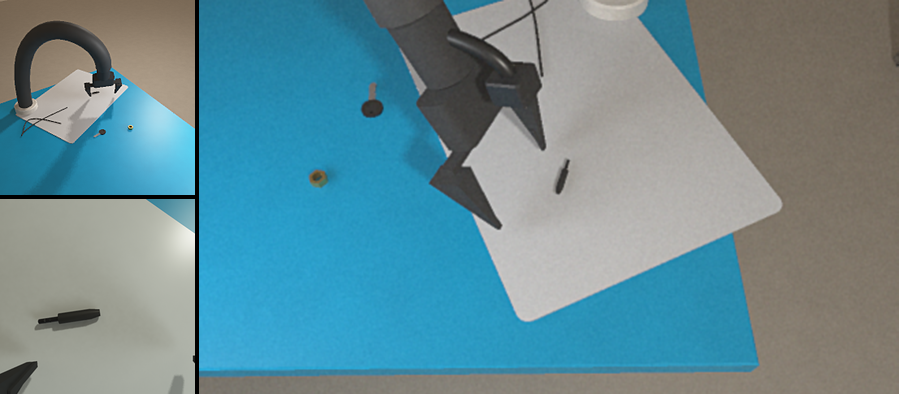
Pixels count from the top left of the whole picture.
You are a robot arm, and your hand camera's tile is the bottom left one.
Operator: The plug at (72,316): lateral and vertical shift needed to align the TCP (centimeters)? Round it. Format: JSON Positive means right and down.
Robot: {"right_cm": -3, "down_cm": -3}
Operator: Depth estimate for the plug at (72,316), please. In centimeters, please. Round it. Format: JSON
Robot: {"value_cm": 13}
